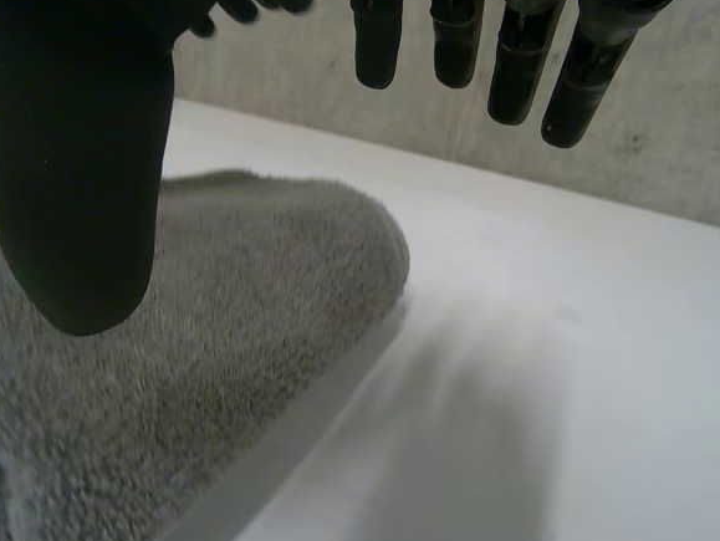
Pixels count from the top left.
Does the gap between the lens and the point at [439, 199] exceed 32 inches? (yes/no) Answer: No.
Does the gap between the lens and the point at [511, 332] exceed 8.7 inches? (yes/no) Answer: Yes.
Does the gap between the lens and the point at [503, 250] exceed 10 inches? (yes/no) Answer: Yes.
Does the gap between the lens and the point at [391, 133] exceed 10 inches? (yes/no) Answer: Yes.
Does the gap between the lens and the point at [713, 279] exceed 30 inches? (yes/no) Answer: No.
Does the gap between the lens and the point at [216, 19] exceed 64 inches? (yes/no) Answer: No.
